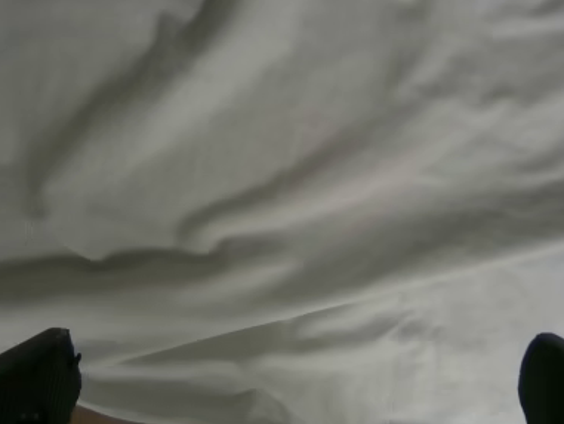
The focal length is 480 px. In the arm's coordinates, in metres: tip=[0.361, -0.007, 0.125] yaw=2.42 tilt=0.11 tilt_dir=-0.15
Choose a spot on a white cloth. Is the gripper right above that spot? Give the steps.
White cloth: at (311, 150)
Spot straight below the gripper: (330, 114)
Error right in the picture ~ -0.008 m
Error up in the picture ~ -0.018 m
Picture right, in the arm's axes = (cos(yaw), sin(yaw)) = (cos(2.42), sin(2.42)) = (-0.751, 0.661)
Picture up, in the arm's axes = (-sin(yaw), cos(yaw)) = (-0.661, -0.751)
Move = error right * picture right + error up * picture up = -0.008 * (-0.751, 0.661) + (-0.018) * (-0.661, -0.751) = (0.018, 0.008) m
Target = tip + move = (0.361, -0.007) + (0.018, 0.008) = (0.379, 0.001) m
Distance to move = sqrt(0.018**2 + 0.008**2) = 0.01970 m
Lined up (within 0.02 m)? 0.01970 < 0.02, so yes
